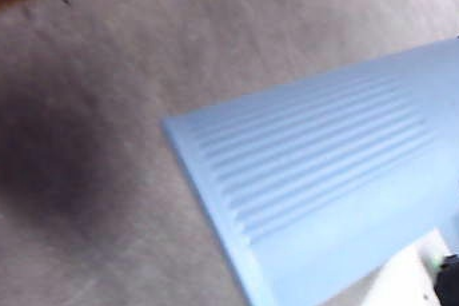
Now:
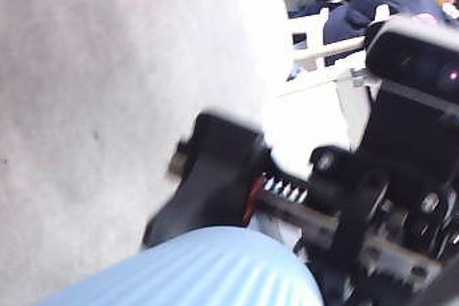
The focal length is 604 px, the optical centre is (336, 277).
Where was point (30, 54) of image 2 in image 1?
[235, 74]
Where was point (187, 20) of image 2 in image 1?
[375, 36]
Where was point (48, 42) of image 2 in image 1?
[250, 63]
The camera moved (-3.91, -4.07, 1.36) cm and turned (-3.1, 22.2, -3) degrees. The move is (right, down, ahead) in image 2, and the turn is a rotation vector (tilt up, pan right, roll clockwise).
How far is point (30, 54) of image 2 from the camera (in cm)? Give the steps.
Match in image 1: (235, 74)
Lens distortion: small
Corrected for the turn = (235, 74) rotated by (3.1, -22.2, 3) degrees = (-28, -12)
Parallax in y = -12 - 54 = -66 px
Pixels from centre = -12 - 277 = -289 px
Depth = (focal length * move down - pixels from centre * move ahead) / parallax = (604 * (-4.07) - (-289) * 1.36) / (-66) = (-2458.28 - (-393.04)) / (-66) = -2065.24 / (-66) = 31.3 cm
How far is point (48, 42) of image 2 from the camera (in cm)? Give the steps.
Match in image 1: (250, 63)
Lens distortion: small
Corrected for the turn = (250, 63) rotated by (3.1, -22.2, 3) degrees = (-7, -21)
Parallax in y = -21 - 42 = -63 px
Pixels from centre = -21 - 277 = -298 px
Depth = (focal length * move down - pixels from centre * move ahead) / parallax = (604 * (-4.07) - (-298) * 1.36) / (-63) = (-2458.28 - (-405.28)) / (-63) = -2053 / (-63) = 32.6 cm
